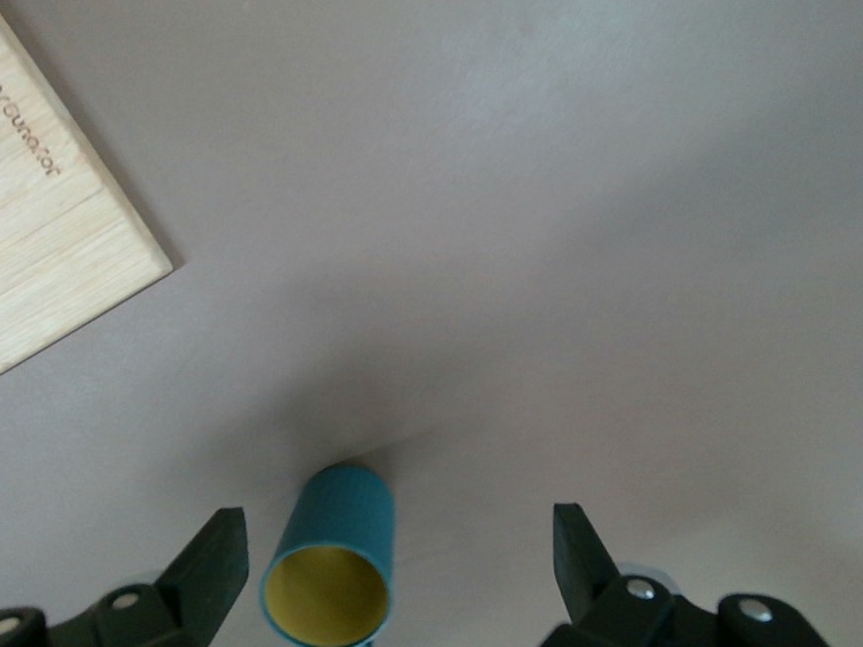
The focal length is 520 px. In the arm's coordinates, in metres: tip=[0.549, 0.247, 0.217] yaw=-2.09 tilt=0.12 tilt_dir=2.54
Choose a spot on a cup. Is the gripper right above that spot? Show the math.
Cup: pixel (345, 612)
Spot straight below the gripper: (419, 340)
Error right in the picture ≈ -0.046 m
Error up in the picture ≈ -0.149 m
Picture right, in the arm's axes = (cos(yaw), sin(yaw)) = (cos(-2.09), sin(-2.09)) = (-0.496, -0.868)
Picture up, in the arm's axes = (-sin(yaw), cos(yaw)) = (0.868, -0.496)
Move = error right × picture right + error up × picture up = -0.046 × (-0.496, -0.868) + (-0.149) × (0.868, -0.496) = (-0.107, 0.114) m
Target = tip + move = (0.549, 0.247) + (-0.107, 0.114) = (0.442, 0.361) m
Distance to move = √((-0.107)² + 0.114²) = 0.156 m
Lined up (within 0.02 m)? 0.156 ≥ 0.02, so no
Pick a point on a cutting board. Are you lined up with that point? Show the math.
Cutting board: pixel (78, 252)
Spot straight below the gripper: (419, 340)
Error right in the picture ≈ -0.217 m
Error up in the picture ≈ 0.069 m
Picture right, in the arm's axes = (cos(yaw), sin(yaw)) = (cos(-2.09), sin(-2.09)) = (-0.496, -0.868)
Picture up, in the arm's axes = (-sin(yaw), cos(yaw)) = (0.868, -0.496)
Move = error right × picture right + error up × picture up = -0.217 × (-0.496, -0.868) + 0.069 × (0.868, -0.496) = (0.168, 0.154) m
Target = tip + move = (0.549, 0.247) + (0.168, 0.154) = (0.717, 0.401) m
Distance to move = √(0.168² + 0.154²) = 0.228 m
Lined up (within 0.02 m)? 0.228 ≥ 0.02, so no
